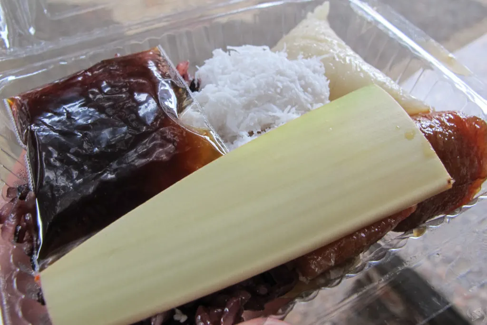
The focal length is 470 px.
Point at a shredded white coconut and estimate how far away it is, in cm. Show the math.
Pixel: (258, 91)
Endpoints: (197, 100), (327, 80)
Apparent span = √((327 − 197)² + (100 − 80)²) = 132 px
True span ≈ 4.5 cm
Depth = focal length × true span ÷ apparent span = 470 × 4.5 ÷ 132 = 16.0 cm
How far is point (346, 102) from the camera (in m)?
0.128
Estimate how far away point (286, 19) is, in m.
0.216
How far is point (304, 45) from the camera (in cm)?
18.1
